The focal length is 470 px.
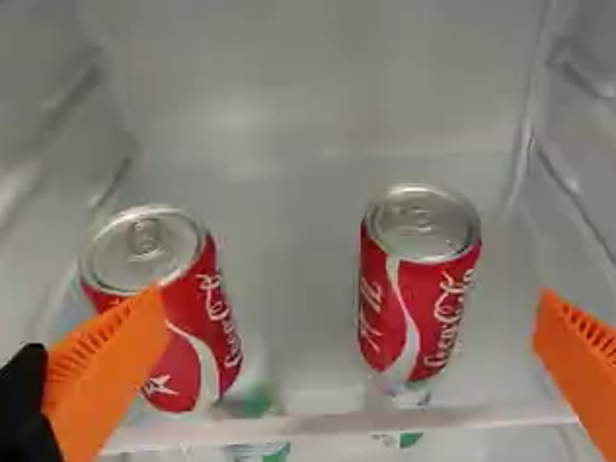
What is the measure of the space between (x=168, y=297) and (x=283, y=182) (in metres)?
0.26

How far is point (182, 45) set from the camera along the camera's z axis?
0.40 metres

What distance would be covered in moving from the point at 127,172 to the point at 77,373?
0.32 m

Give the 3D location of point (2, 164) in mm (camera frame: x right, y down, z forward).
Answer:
(-171, -38, 280)

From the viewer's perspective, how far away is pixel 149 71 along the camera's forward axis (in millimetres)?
409

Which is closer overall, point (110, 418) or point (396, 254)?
point (110, 418)

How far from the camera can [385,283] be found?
214 mm

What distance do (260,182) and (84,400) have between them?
1.099ft

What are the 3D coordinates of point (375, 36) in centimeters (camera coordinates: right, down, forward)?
(6.0, -17.1, 39.1)

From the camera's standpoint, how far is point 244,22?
0.39 meters

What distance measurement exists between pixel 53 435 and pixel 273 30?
351mm

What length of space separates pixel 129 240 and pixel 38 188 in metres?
0.13

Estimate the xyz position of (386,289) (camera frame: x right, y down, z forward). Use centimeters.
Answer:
(3.8, 2.7, 21.5)

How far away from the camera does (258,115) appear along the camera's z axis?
439 millimetres

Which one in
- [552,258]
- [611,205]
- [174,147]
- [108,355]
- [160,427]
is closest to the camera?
[108,355]

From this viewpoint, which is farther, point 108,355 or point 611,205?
point 611,205

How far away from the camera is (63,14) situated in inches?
13.38

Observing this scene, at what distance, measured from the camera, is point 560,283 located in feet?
1.20

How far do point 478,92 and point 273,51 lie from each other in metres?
0.19

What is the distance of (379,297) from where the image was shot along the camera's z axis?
223 millimetres

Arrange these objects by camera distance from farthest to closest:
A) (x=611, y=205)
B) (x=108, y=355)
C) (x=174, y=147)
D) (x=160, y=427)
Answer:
(x=174, y=147) > (x=611, y=205) > (x=160, y=427) > (x=108, y=355)

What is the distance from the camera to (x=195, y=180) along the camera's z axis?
1.486 feet
